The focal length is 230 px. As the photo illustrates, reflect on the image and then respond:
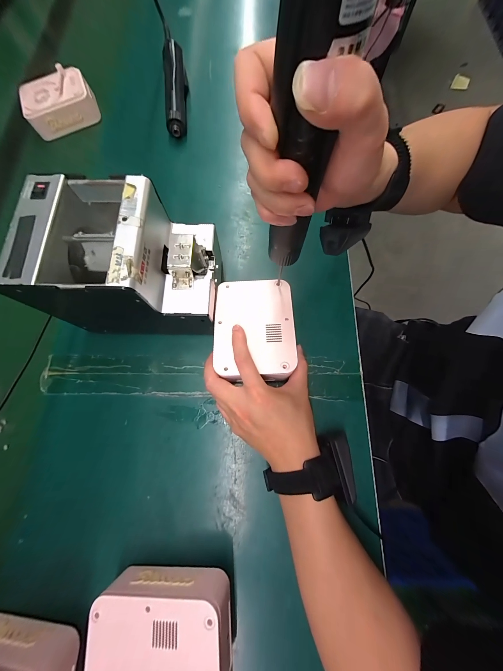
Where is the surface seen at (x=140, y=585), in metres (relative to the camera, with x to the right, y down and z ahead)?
(-0.110, 0.248, 0.232)

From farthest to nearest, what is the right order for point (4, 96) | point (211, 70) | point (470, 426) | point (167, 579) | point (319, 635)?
point (4, 96) > point (211, 70) > point (470, 426) > point (167, 579) > point (319, 635)

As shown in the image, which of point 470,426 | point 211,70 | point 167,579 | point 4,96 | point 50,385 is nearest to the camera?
point 167,579

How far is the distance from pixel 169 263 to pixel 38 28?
1.192m

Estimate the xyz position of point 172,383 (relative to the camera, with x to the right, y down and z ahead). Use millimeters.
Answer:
(-110, 66, 324)

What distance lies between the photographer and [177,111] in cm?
41.1

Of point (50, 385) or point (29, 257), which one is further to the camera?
point (50, 385)

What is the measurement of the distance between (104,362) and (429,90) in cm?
220.8

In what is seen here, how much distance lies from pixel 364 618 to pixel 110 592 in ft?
0.763

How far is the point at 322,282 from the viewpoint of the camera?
39.7 centimetres

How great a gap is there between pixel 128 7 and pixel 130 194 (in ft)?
3.645

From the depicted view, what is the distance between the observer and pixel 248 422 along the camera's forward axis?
0.808 ft

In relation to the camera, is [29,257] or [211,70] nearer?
[29,257]

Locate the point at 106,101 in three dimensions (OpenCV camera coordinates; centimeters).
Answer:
(-54.9, -88.4, 88.5)

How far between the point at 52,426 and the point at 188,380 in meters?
0.219

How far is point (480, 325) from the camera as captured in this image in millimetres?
239

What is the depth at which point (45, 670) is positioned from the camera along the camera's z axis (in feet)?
0.673

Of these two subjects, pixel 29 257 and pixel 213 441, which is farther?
pixel 213 441

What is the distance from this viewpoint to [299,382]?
26.9cm

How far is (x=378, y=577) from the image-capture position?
22.2 centimetres

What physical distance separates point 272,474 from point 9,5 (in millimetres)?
1418

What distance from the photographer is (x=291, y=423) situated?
241mm

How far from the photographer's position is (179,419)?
12.28 inches
